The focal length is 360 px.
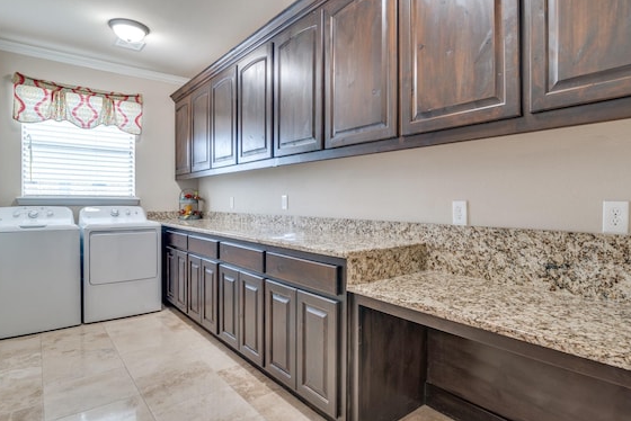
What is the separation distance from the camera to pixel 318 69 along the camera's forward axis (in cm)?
218

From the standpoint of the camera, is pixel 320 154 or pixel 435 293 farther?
pixel 320 154

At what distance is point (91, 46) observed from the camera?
11.5 ft

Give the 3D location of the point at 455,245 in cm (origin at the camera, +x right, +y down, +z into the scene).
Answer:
(71, 18, 178)

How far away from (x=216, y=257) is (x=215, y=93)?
1.64m

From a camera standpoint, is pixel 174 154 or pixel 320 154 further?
pixel 174 154

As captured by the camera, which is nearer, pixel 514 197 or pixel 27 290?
pixel 514 197

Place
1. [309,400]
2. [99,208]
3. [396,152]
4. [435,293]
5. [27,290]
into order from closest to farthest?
[435,293], [309,400], [396,152], [27,290], [99,208]

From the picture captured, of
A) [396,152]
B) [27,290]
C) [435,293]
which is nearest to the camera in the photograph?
[435,293]

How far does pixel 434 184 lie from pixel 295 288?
37.2 inches

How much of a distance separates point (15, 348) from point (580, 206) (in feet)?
12.5

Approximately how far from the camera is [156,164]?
170 inches

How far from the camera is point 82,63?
12.5 feet

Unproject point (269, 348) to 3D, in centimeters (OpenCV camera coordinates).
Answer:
(-27, 82, 213)

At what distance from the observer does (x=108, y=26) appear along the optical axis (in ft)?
10.1

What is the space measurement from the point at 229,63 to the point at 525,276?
282 cm

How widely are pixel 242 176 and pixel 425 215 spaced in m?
2.26

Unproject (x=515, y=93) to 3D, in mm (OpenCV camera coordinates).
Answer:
(728, -423, 1281)

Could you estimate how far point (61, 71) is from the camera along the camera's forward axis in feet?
12.2

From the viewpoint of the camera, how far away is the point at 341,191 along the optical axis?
8.36 feet

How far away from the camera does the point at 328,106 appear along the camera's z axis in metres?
2.11

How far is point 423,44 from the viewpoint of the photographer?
158 centimetres

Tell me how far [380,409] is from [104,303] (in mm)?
2871
